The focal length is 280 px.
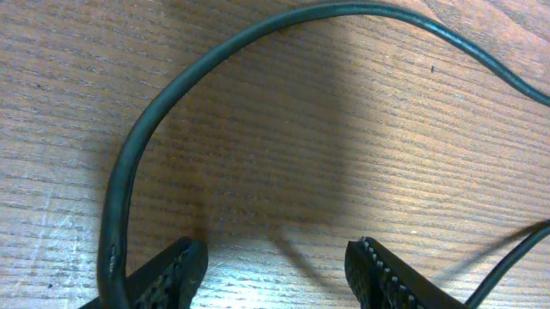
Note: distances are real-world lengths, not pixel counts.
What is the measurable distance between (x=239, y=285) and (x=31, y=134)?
84mm

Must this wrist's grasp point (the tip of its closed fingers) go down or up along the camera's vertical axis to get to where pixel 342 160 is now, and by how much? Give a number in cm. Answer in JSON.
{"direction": "up", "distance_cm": 3.1}

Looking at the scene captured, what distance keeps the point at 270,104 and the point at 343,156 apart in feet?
0.118

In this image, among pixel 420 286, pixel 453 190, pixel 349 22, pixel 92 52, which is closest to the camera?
pixel 420 286

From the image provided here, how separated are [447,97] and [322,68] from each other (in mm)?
61

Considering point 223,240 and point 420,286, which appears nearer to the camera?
point 420,286

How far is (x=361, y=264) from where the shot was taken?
9.6 cm

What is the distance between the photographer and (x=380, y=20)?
11.1 cm

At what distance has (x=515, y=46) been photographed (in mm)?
131

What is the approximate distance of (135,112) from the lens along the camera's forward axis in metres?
0.090

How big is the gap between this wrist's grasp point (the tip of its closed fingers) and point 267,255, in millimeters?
13

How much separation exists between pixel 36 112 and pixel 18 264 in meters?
0.047

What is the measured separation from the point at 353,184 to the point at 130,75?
9.0cm

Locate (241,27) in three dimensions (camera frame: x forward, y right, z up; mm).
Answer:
(97, -12, 45)

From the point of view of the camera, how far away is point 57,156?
8.5 cm

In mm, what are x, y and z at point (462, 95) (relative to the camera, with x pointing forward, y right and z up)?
(125, 84, 27)

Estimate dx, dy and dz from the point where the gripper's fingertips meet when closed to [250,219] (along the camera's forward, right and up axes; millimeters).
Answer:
(8, -9, 10)

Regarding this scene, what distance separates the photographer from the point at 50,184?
0.281ft

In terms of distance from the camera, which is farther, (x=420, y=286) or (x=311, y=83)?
(x=311, y=83)

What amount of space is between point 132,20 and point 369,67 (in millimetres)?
86

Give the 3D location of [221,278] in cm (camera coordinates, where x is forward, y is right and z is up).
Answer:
(10.2, -2.1, -4.5)

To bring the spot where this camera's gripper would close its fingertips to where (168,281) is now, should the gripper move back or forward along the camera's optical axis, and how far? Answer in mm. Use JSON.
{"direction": "back", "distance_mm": 17}

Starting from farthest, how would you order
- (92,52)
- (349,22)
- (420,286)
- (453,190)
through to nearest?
(453,190)
(349,22)
(92,52)
(420,286)

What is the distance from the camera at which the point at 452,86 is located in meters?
0.123

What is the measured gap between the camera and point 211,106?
0.097m

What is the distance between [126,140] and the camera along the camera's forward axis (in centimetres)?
8.8

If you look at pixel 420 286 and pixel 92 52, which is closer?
pixel 420 286
